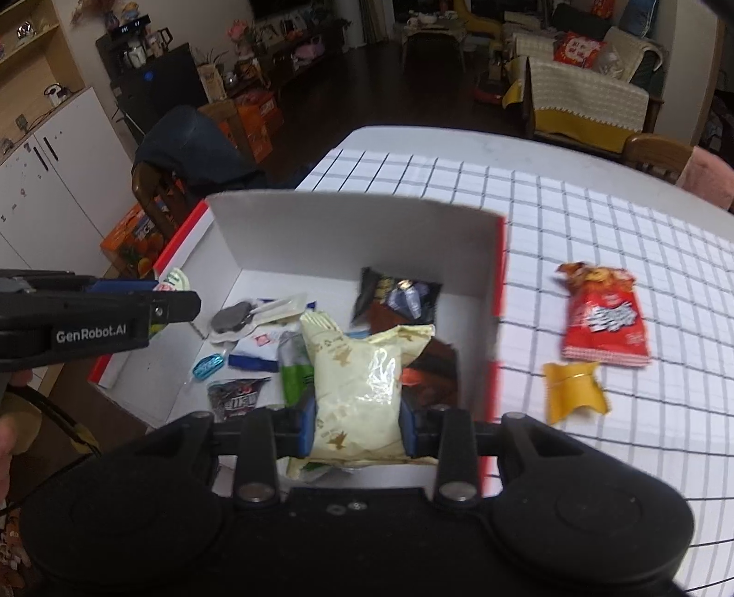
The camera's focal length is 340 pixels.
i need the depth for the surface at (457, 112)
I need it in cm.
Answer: 208.9
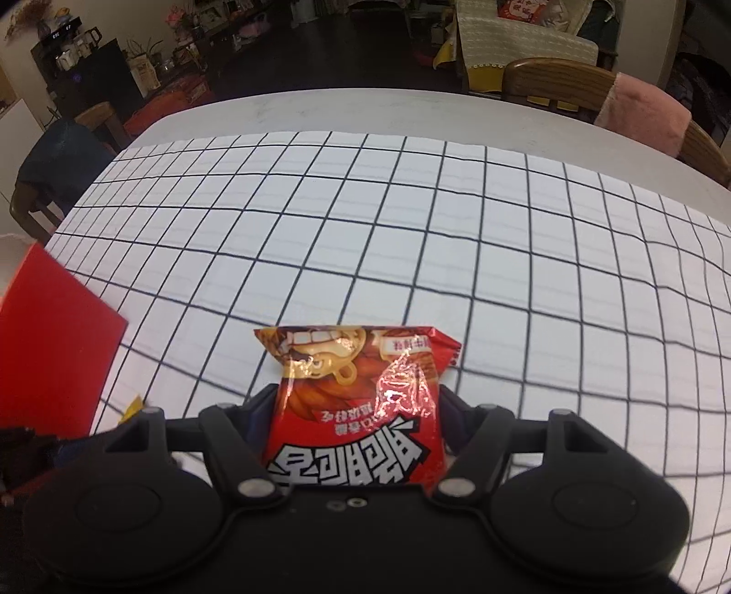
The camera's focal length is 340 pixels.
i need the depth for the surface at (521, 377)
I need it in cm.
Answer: 17.9
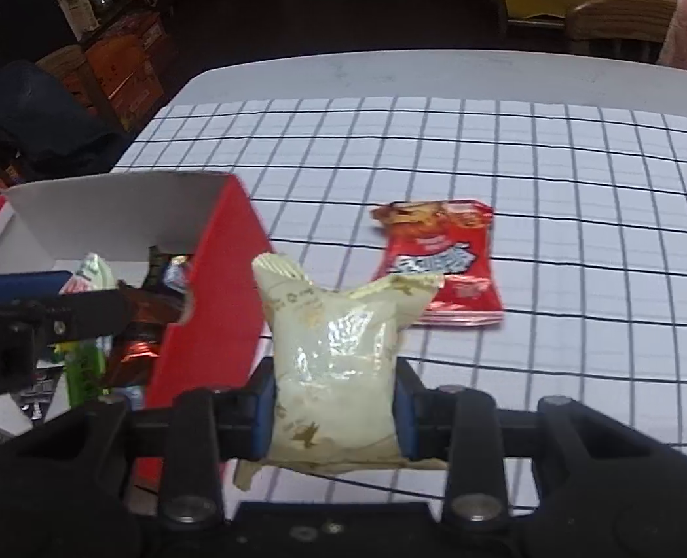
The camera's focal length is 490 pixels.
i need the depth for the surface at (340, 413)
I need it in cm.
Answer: 12.5
